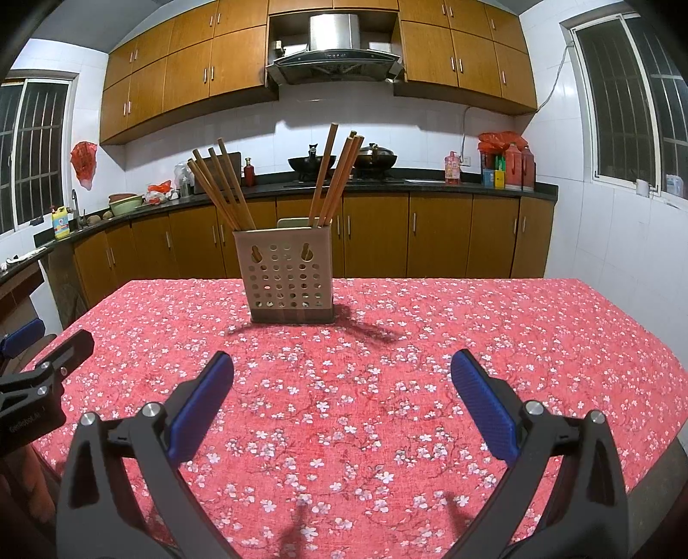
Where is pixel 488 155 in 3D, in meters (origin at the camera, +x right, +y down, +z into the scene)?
(1.144, -0.987, 1.687)

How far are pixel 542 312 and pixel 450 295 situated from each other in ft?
0.601

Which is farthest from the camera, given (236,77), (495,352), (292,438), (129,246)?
(129,246)

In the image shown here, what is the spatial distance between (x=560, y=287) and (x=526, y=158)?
1.621 meters

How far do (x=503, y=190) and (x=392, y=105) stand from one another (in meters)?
1.032

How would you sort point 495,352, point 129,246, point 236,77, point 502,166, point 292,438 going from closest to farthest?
point 292,438
point 495,352
point 236,77
point 129,246
point 502,166

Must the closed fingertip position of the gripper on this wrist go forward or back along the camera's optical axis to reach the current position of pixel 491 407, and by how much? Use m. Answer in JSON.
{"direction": "back", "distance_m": 0.057}

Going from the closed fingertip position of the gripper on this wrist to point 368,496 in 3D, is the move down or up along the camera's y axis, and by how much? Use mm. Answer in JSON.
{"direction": "down", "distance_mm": 125}

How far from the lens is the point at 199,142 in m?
1.720

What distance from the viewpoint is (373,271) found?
1584 mm

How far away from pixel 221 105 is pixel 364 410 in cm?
213.1

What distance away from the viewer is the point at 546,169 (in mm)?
1413

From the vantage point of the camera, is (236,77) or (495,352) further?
(236,77)

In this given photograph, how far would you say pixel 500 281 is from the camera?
1.662 feet

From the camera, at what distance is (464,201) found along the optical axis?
1.415 meters

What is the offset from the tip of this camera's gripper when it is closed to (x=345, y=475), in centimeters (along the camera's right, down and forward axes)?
(0.1, 11.7, 3.8)

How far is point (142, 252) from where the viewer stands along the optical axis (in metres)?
1.474

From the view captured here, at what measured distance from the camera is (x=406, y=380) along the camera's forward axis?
267 mm

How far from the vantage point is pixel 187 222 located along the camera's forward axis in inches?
55.75

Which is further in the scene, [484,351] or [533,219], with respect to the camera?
[533,219]

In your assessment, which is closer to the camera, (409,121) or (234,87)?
(234,87)

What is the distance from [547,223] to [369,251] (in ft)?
4.390

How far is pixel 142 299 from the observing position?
44.8 cm

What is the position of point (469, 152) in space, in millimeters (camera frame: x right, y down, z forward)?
(1031, -1043, 1792)

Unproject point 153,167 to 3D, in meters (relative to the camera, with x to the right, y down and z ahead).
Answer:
(-1.697, -1.009, 1.756)

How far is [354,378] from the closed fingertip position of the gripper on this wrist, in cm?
16.1

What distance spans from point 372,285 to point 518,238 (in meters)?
1.545
